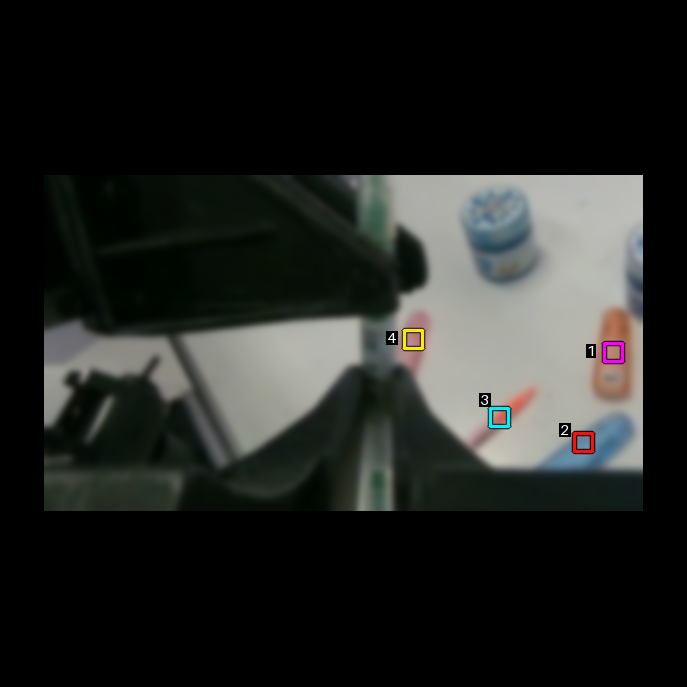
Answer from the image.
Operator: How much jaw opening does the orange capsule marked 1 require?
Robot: Somewhere near 26 mm.
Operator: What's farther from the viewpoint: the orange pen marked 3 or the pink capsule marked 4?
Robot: The pink capsule is the more distant one.
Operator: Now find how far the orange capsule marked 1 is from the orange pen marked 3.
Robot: Best guess: 106 mm.
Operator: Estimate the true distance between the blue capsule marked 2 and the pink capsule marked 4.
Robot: Around 184 mm.
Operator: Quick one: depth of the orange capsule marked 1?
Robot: Maybe 412 mm.
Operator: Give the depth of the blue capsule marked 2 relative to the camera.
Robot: Roughly 376 mm.
